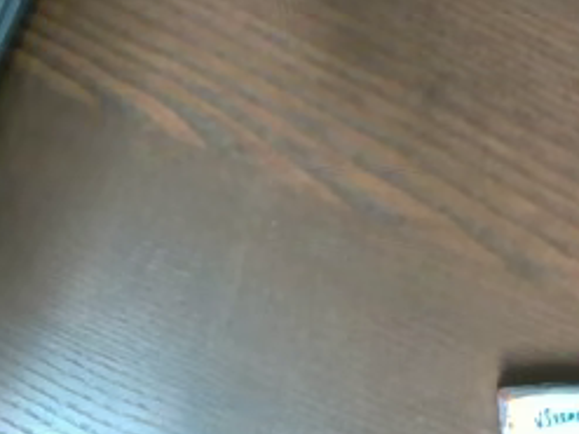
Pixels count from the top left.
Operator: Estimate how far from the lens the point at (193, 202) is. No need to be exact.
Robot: 38 centimeters.
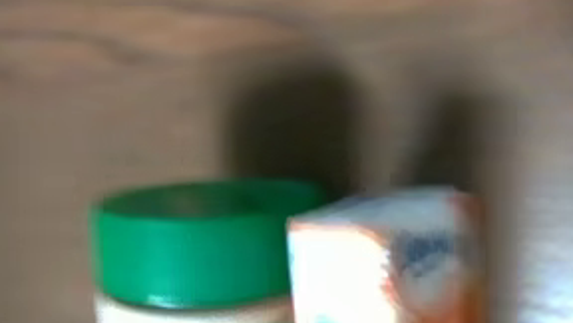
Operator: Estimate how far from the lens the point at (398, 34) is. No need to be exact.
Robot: 19 centimeters.
